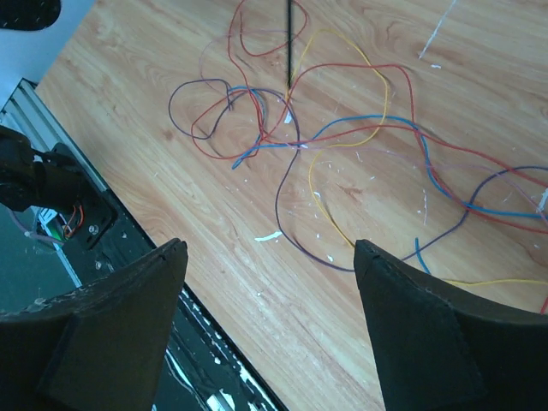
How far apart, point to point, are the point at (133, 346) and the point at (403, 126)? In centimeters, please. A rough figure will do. 31
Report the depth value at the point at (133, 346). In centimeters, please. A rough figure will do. 10
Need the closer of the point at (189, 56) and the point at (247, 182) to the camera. point at (247, 182)
